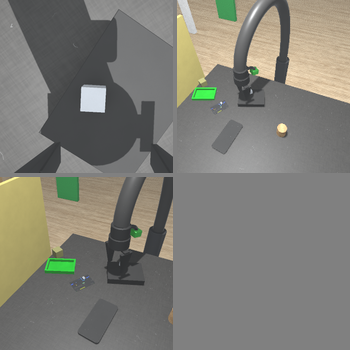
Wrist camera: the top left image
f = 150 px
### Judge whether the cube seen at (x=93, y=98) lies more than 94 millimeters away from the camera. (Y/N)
Y

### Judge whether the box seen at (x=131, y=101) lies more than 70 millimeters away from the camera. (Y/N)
Y

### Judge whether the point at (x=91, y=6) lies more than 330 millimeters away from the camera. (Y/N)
N

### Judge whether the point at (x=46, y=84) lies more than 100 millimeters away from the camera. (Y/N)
Y

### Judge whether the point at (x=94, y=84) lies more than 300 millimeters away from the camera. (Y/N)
N

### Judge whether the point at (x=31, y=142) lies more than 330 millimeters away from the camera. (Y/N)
N

